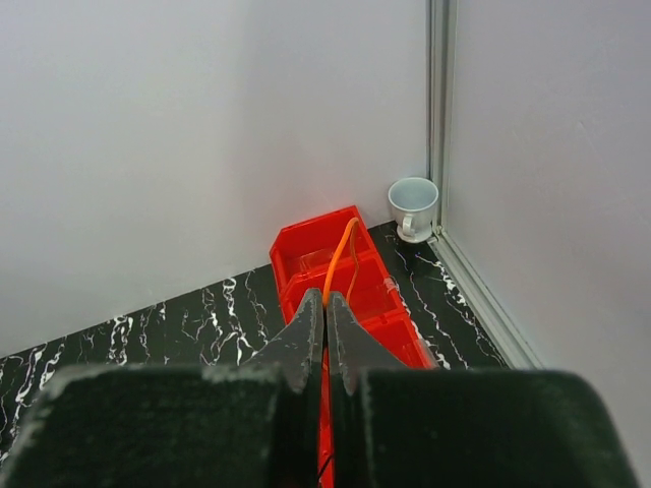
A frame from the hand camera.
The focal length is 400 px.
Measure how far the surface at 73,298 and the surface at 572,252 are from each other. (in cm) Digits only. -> 76.9
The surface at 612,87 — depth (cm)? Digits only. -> 33.0
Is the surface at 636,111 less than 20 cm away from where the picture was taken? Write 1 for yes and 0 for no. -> 0
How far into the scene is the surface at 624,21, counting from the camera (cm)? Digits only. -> 30.5
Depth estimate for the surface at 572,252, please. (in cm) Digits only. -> 44.4
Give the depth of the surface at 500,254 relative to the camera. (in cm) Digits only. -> 60.0
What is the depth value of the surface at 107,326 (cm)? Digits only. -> 74.8
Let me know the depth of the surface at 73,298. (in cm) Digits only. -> 69.3
